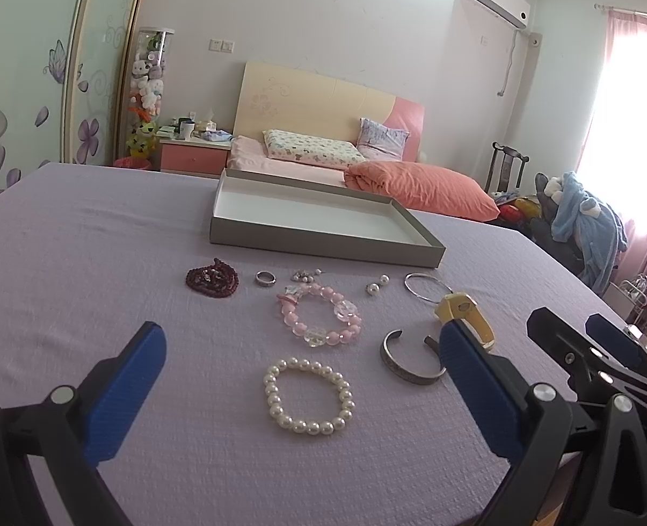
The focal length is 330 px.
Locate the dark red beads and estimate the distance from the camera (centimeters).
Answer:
[212,279], 31.2 centimeters

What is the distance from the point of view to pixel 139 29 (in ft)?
5.020

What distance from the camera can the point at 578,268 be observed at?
5.188 ft

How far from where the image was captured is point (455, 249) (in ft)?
1.853

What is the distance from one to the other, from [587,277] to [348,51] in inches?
88.51

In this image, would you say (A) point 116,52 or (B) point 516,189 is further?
(B) point 516,189

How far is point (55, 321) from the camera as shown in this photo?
0.203 meters

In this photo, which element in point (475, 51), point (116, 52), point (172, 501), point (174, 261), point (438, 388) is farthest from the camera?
point (475, 51)

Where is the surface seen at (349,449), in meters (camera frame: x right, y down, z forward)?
(0.019, 0.127, 0.197)

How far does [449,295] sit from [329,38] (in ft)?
7.731

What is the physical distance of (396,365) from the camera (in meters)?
0.272

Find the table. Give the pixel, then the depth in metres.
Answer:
(38, 291), 0.218 metres

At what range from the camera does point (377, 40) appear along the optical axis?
209.3cm

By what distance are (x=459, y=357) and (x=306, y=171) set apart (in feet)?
5.998

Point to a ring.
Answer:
(264, 279)

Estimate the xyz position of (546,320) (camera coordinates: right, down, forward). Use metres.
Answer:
(0.113, 0.032, 0.138)

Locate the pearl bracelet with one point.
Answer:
[307,397]

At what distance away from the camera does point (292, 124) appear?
2217mm

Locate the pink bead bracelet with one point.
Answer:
(320, 315)

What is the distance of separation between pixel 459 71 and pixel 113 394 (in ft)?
10.303

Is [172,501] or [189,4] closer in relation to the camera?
[172,501]

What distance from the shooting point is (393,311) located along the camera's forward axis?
0.355 metres
